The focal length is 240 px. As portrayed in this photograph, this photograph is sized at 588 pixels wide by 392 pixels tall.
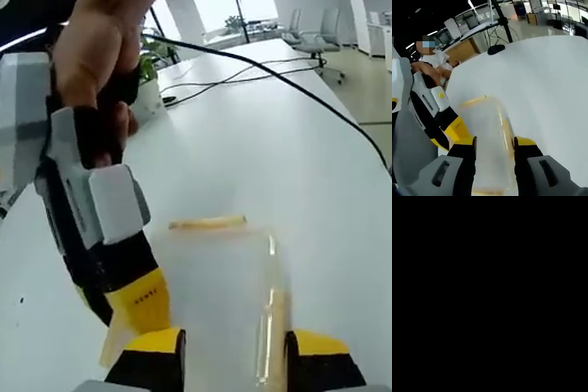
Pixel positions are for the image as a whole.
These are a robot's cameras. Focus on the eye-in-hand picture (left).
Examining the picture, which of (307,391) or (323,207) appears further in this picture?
(323,207)

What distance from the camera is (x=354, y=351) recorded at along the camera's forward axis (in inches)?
4.75

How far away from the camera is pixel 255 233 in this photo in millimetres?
243

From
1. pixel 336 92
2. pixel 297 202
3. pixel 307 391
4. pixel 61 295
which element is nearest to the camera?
pixel 307 391

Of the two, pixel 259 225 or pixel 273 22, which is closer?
pixel 259 225

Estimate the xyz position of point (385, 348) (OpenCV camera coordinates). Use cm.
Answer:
(14.1, 11.5, 10.9)

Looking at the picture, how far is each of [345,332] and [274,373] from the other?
0.214ft

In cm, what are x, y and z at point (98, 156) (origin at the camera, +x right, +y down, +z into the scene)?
(-4.6, -1.9, 10.4)

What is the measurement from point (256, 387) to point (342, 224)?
177mm

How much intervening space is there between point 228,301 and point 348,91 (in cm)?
280.7

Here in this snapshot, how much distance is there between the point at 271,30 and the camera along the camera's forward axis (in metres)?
2.003

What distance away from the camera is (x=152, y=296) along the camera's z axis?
0.329ft

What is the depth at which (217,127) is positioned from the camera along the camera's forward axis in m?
0.470

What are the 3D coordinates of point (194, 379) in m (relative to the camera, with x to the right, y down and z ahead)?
(-0.008, 0.150, 0.155)

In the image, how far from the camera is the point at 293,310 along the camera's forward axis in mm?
169

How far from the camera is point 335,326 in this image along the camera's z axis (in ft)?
0.469

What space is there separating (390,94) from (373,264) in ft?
9.300

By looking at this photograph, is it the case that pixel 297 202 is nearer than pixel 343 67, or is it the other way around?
pixel 297 202

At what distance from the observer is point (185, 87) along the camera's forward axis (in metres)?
0.857

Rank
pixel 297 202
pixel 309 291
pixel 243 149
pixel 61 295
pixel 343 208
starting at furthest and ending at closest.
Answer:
pixel 243 149, pixel 61 295, pixel 297 202, pixel 343 208, pixel 309 291

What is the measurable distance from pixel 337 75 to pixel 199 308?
334.3 centimetres

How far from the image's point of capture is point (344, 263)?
0.586ft

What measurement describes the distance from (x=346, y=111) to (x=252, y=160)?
0.227m
